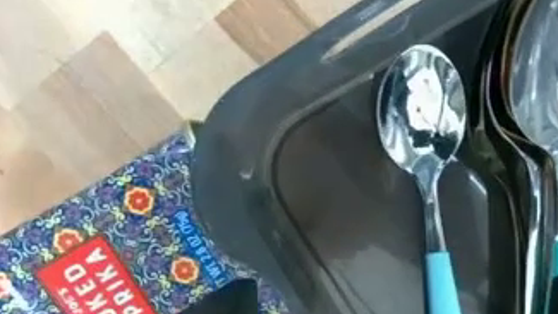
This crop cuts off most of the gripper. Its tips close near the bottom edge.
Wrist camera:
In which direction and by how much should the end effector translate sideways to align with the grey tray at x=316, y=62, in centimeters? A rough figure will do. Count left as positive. 3
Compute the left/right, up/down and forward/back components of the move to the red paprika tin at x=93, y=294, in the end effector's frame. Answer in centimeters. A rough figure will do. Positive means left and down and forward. [9, 3, 5]
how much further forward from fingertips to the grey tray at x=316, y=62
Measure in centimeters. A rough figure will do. 10
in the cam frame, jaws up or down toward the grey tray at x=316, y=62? up
